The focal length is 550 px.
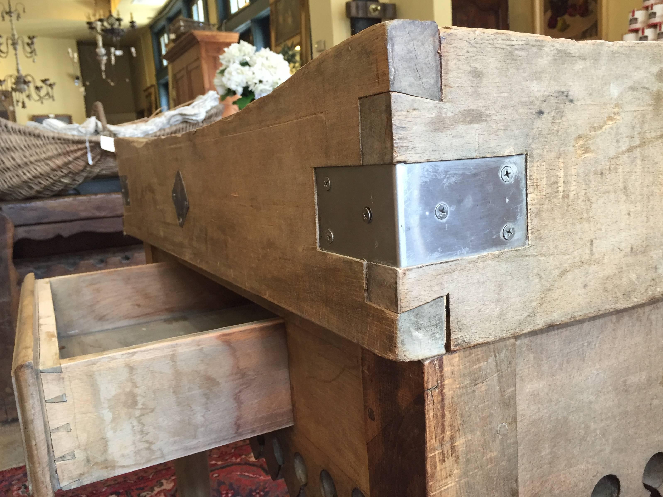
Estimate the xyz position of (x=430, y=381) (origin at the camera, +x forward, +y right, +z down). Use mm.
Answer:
(410, 74, 99)

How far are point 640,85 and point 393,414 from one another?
344 mm

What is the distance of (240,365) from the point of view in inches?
24.5

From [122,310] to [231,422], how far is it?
1.74 ft

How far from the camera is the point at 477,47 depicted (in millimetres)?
376

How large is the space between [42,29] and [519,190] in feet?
36.3

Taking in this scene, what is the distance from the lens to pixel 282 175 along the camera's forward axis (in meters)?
0.52

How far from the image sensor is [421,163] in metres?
0.36

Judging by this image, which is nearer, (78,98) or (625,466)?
(625,466)

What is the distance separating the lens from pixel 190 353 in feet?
1.93

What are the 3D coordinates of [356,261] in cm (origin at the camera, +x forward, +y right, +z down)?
(41, 2, 1)

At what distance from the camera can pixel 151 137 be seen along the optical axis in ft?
4.09

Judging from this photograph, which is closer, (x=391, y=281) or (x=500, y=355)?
(x=391, y=281)

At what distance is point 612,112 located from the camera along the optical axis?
0.45m

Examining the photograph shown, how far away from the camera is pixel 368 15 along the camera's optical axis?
379 cm

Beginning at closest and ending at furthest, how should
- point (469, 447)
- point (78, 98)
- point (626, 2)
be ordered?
1. point (469, 447)
2. point (626, 2)
3. point (78, 98)

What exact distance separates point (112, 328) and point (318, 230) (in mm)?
711

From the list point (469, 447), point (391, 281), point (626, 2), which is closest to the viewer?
point (391, 281)

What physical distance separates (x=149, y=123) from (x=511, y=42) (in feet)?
5.97

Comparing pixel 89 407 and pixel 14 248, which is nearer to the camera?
pixel 89 407

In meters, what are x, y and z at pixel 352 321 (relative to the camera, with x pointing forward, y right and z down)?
(0.43, 0.02, 0.06)

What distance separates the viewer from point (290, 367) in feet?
2.19

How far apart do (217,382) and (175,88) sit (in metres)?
5.01
